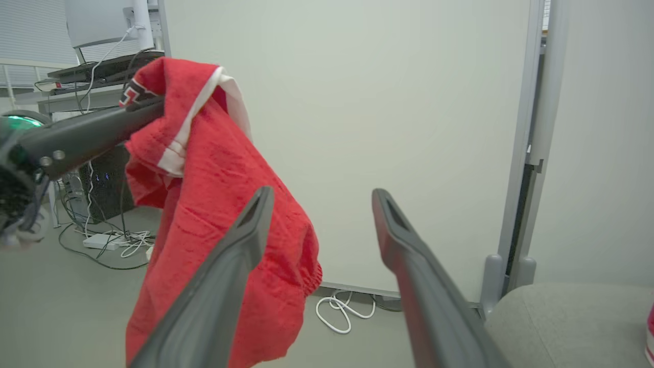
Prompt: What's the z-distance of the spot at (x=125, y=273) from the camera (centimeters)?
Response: From the lens, the spot at (x=125, y=273) is about 105.4 centimeters away.

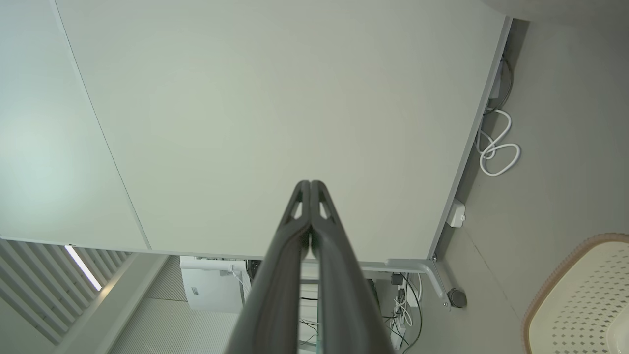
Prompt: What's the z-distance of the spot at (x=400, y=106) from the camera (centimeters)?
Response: From the lens, the spot at (x=400, y=106) is about 67.8 centimeters away.

